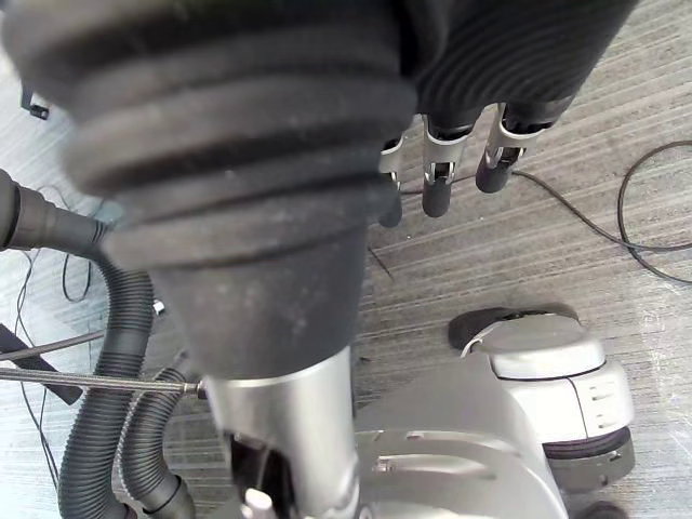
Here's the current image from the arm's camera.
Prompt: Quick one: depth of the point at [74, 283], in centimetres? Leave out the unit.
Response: 104.7

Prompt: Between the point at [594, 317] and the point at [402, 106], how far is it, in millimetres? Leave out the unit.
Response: 601

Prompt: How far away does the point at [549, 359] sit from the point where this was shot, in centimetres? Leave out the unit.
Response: 22.4

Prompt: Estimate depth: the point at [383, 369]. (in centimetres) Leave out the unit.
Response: 63.1

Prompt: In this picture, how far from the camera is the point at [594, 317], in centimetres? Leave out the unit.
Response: 50.9

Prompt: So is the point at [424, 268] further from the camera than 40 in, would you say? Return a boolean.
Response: False

